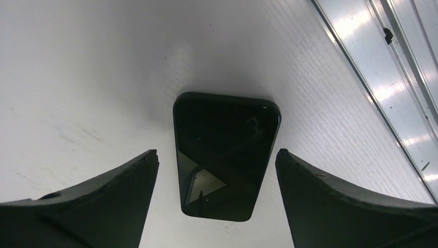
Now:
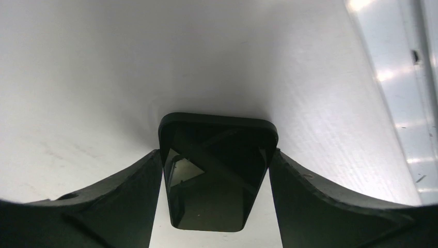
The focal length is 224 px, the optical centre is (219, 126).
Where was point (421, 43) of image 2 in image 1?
[390, 21]
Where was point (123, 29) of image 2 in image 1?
[114, 19]
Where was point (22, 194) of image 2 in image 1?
[43, 177]
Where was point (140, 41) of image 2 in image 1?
[129, 29]
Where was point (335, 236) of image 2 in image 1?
on the gripper
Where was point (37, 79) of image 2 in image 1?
[50, 68]
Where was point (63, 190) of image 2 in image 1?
[76, 175]
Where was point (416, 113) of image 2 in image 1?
[401, 92]
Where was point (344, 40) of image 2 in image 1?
[308, 17]
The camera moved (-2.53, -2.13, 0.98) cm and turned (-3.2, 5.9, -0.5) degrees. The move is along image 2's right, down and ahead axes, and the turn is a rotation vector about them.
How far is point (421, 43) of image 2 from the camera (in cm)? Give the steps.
In image 1: (390, 21)
Lens distortion: small
Corrected for the turn = (390, 21) rotated by (3.2, -5.9, 0.5) degrees = (361, 15)
Shift in x = 361 - 421 = -60 px
Pixels from centre = 361 - 219 = 142 px
Depth = (focal length * move right - pixels from centre * move ahead) / shift = (224 * (-2.53) - 142 * 0.98) / (-60) = (-566.72 - 139.16) / (-60) = -705.88 / (-60) = 11.8 cm
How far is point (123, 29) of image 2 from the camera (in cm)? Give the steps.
In image 1: (114, 19)
Lens distortion: small
Corrected for the turn = (114, 19) rotated by (3.2, -5.9, 0.5) degrees = (82, -5)
Shift in x = 82 - 123 = -41 px
Pixels from centre = 82 - 219 = -137 px
Depth = (focal length * move right - pixels from centre * move ahead) / shift = (224 * (-2.53) - (-137) * 0.98) / (-41) = (-566.72 - (-134.26)) / (-41) = -432.46 / (-41) = 10.5 cm
